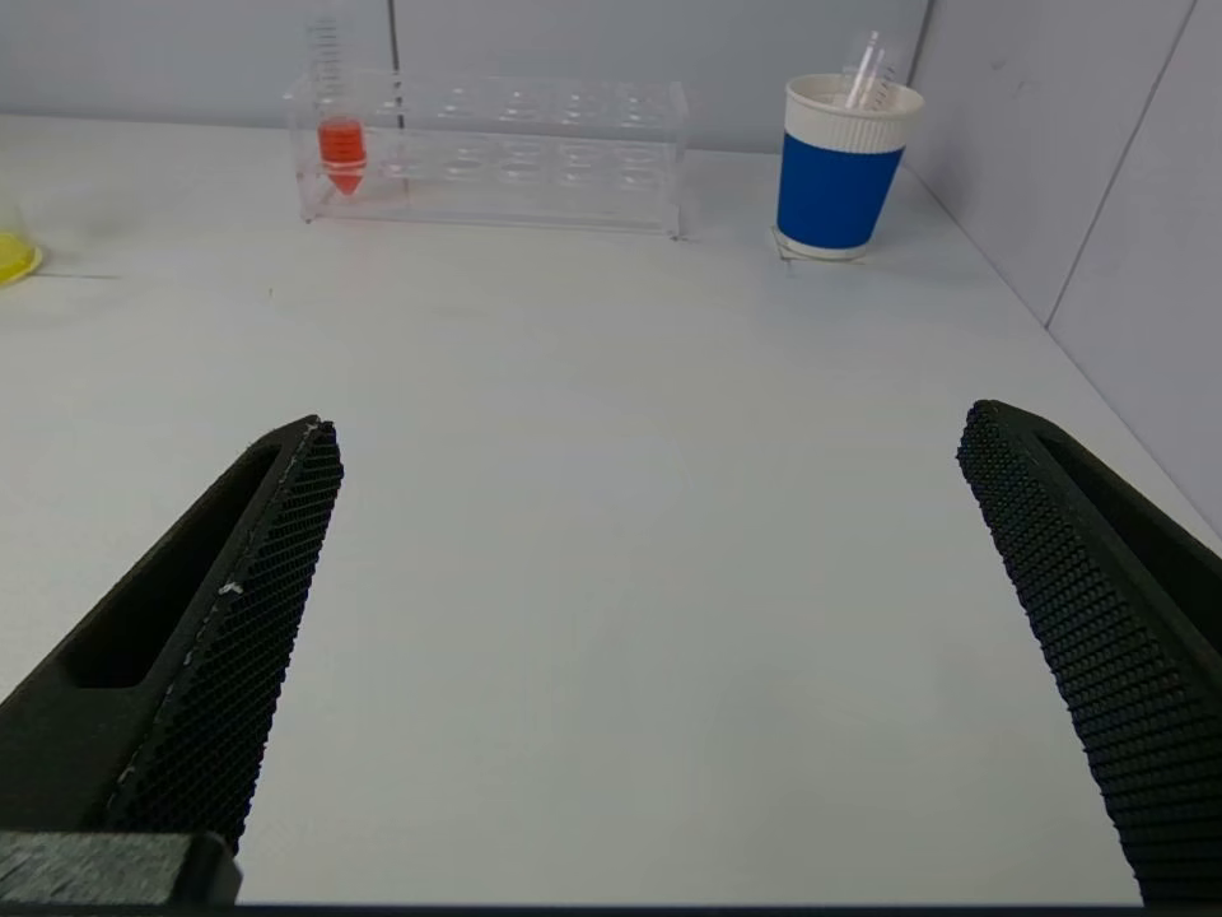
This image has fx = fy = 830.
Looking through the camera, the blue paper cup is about 0.453 m away.
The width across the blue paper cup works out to 0.063 m.
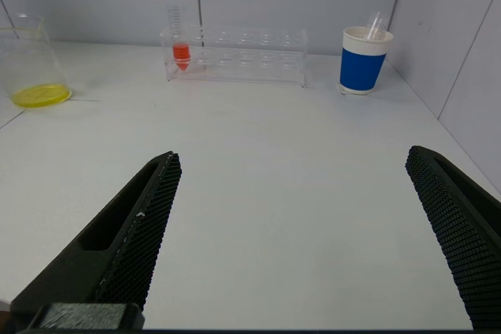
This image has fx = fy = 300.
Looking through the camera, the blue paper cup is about 0.454 m away.
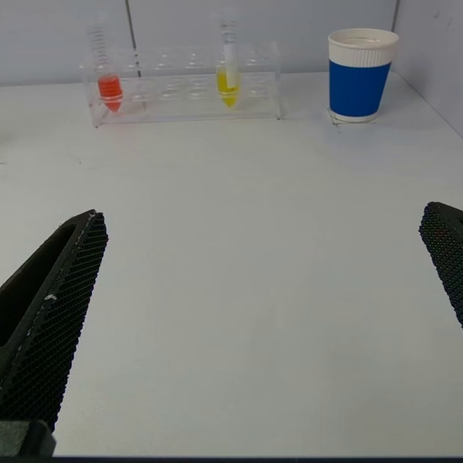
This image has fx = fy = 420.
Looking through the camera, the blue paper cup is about 0.440 m away.
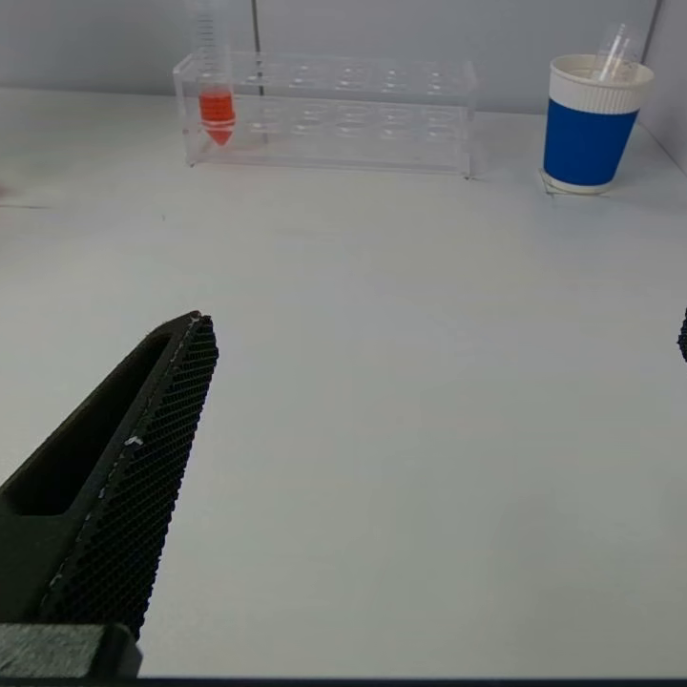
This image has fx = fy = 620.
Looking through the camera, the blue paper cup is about 0.454 m away.
